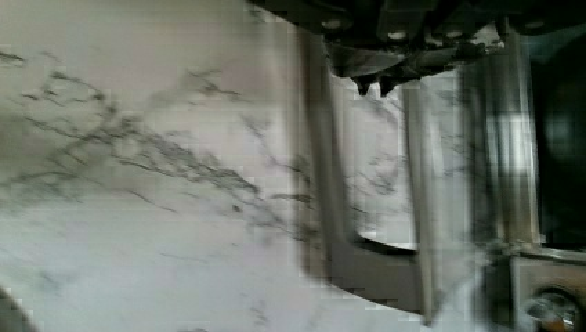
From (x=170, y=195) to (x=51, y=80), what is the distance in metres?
0.075

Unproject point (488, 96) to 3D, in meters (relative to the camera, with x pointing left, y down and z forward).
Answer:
(-0.155, -0.054, 0.351)

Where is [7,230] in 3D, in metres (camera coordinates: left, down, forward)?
(0.123, 0.029, 0.179)

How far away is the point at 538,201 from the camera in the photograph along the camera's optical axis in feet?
1.083

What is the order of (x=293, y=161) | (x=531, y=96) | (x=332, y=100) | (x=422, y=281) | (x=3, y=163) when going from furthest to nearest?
(x=531, y=96), (x=293, y=161), (x=332, y=100), (x=422, y=281), (x=3, y=163)

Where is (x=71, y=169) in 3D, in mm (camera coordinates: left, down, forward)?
(103, 4, 194)

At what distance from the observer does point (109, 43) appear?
0.675ft

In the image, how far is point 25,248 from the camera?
0.183 meters

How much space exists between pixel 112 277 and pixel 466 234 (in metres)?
0.279

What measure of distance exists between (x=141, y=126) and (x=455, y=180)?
256mm

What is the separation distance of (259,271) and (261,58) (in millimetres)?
125

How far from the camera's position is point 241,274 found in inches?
9.43

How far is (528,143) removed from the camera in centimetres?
33.1

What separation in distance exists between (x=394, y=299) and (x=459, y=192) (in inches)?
6.64

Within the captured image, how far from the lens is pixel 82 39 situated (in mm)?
199

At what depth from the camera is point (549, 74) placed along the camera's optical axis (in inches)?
13.55

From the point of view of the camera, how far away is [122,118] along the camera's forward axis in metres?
0.207

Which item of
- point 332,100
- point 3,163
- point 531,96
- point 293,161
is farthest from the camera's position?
point 531,96

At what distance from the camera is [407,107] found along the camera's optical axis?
209 mm

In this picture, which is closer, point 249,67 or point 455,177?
point 249,67

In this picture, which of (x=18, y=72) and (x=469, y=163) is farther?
(x=469, y=163)

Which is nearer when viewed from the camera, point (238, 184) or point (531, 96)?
point (238, 184)

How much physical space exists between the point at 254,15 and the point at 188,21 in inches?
1.65
